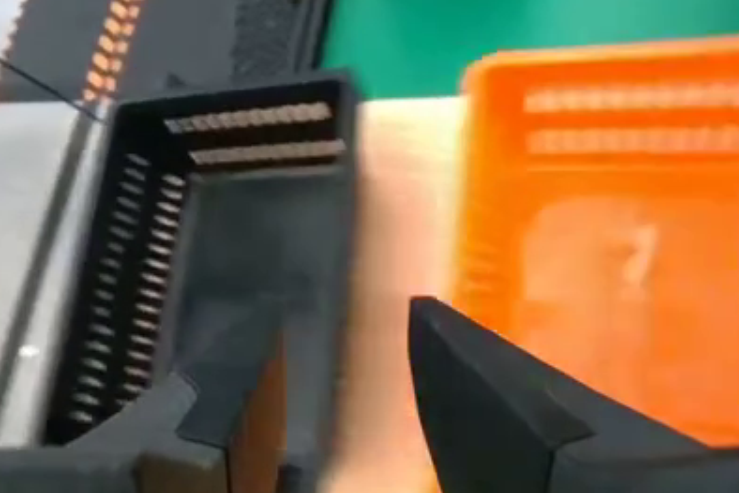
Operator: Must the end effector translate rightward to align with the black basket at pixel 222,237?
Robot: No
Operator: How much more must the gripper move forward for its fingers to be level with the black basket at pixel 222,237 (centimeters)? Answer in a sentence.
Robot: Counting only the direction the gripper points, the black basket at pixel 222,237 is ahead of the jaw tips by 17.2 centimeters.
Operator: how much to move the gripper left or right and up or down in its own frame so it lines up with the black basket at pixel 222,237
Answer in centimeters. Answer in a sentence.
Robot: It's 4.4 centimeters to the left and 5.0 centimeters down in the gripper's frame.
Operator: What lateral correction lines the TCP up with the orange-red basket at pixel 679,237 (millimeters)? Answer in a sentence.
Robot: In the left-right direction, the orange-red basket at pixel 679,237 is displaced from the claw by 127 millimeters to the right.
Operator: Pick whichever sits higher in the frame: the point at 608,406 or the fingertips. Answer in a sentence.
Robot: In the frame, the fingertips appear higher than the point at 608,406.
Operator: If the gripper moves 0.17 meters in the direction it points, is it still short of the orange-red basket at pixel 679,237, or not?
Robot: No
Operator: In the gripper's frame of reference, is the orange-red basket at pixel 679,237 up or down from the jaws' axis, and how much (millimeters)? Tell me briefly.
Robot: Shift 23 millimeters down.
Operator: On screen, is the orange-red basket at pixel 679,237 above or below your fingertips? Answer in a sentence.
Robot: In the picture, the orange-red basket at pixel 679,237 is above the fingertips.
